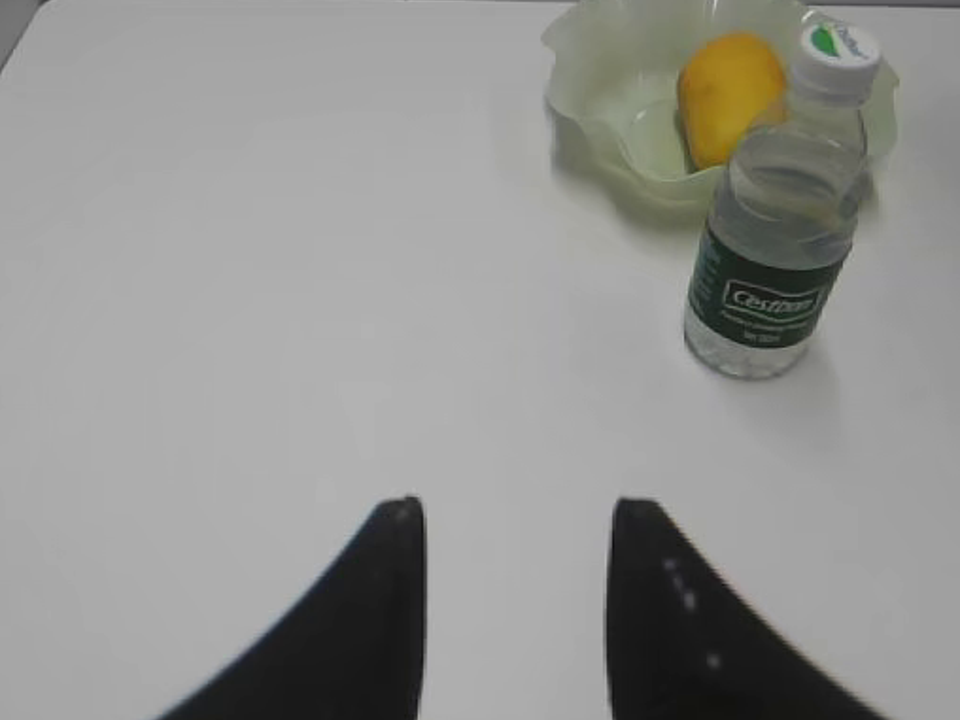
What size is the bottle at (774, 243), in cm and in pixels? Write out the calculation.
Physical size ~ 16.8 cm
Endpoints: (728, 372), (852, 25)
Apparent size = sqrt((852 - 728)**2 + (372 - 25)**2) = 368 px
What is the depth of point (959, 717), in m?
0.349
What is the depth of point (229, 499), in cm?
39.8
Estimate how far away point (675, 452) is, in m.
0.424
